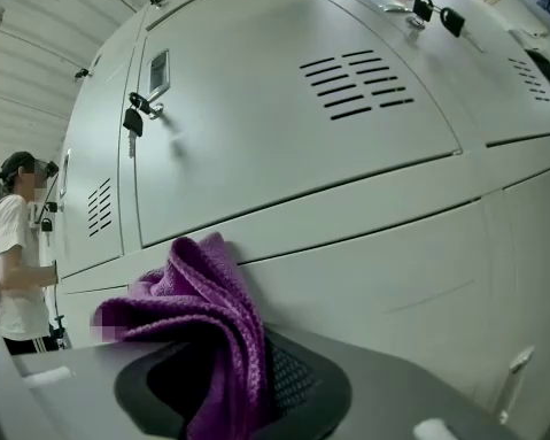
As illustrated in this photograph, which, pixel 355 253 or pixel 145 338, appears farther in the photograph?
pixel 355 253

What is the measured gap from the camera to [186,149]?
4.98 inches

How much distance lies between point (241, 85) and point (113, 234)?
0.193 metres

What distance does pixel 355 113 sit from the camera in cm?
10.4

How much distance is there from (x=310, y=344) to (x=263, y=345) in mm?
25

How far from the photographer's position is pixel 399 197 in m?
0.094

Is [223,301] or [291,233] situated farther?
[291,233]

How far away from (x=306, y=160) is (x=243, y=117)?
57 millimetres

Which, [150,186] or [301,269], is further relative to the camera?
[150,186]

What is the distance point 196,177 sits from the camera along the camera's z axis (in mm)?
121

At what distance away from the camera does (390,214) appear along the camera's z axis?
0.094m

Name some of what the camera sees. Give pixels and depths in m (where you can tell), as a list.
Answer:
- purple cloth (207,315)
- locker door (380,280): 0.090 m

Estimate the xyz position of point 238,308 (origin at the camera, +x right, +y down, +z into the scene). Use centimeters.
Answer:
(-1.8, 4.6, 8.2)

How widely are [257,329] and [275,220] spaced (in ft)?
0.205

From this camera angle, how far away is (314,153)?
4.18 inches

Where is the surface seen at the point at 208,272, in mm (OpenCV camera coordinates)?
(-37, 30, 90)

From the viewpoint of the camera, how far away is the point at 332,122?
0.106 meters

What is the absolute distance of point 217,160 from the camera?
0.119 metres
